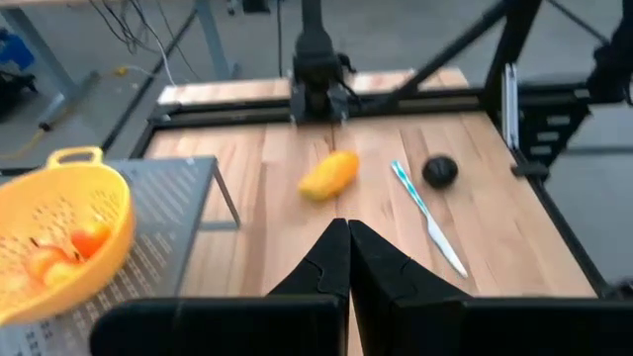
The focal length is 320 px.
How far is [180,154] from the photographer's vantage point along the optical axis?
646 mm

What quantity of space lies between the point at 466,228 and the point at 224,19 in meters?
3.43

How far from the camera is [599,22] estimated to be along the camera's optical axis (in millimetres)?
2672

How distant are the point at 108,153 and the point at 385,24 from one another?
98.86 inches

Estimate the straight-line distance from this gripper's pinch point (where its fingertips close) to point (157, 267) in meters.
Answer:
0.26

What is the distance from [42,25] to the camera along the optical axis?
3.30 meters

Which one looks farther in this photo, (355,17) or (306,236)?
(355,17)

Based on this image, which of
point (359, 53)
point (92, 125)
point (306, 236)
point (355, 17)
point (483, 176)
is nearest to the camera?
point (306, 236)

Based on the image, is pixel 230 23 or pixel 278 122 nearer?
pixel 278 122

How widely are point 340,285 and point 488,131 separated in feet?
2.21

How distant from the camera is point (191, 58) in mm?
2697

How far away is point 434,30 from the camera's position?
280.9 cm

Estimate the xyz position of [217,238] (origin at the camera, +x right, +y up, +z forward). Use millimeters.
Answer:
(-162, -92, 506)

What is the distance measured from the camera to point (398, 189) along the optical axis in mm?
551

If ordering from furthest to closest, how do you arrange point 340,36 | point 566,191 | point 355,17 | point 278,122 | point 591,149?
1. point 355,17
2. point 340,36
3. point 591,149
4. point 566,191
5. point 278,122

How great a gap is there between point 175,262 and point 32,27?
8.973 feet

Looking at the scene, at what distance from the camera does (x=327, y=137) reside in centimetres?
65.4

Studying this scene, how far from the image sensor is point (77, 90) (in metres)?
2.43

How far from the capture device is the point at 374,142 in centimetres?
63.4

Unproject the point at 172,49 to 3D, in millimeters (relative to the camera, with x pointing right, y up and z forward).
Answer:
(-1284, 1147, 2785)

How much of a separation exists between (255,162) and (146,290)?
0.35 meters

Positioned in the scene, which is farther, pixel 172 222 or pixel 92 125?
pixel 92 125

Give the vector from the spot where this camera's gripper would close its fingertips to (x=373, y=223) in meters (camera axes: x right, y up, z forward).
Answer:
(0.075, -0.049, 0.397)

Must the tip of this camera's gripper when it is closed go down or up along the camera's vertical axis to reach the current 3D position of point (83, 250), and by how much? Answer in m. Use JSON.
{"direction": "down", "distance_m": 0.047}

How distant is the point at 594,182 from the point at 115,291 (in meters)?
2.02

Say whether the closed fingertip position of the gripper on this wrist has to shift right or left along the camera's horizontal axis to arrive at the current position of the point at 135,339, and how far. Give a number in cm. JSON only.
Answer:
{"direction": "left", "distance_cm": 3.1}

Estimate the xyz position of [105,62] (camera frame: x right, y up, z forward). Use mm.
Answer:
(-1853, 1023, 2746)
